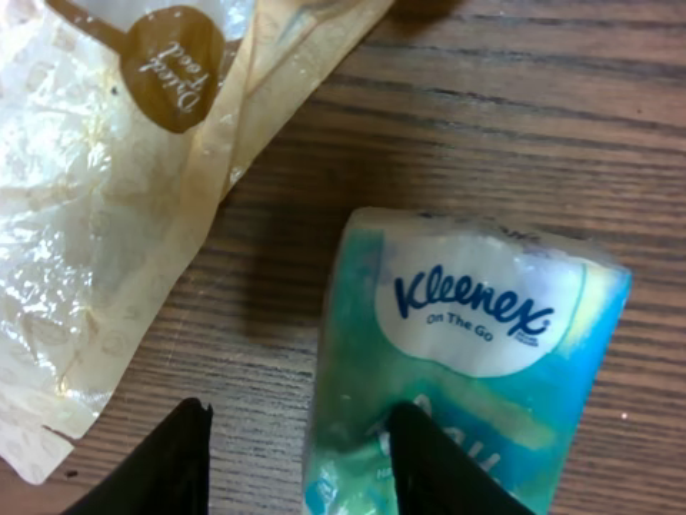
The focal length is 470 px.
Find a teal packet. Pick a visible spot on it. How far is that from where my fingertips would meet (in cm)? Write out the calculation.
Where the fingertips would meet: at (312, 425), depth ~ 9.5 cm
Teal packet: at (475, 306), depth ~ 8.1 cm
Ahead = object depth - fingertip depth = 8.1 - 9.5 = -1.4 cm
Right of the fingertips ~ 2.8 cm
Down from the fingertips ~ -2.6 cm
Total distance = sqrt(ahead**2 + right**2 + down**2) = sqrt((-1.4)**2 + 2.8**2 + (-2.6)**2) = 4.1 cm
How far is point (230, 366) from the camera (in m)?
0.120
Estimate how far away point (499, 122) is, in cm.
9.8
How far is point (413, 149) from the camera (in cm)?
10.2
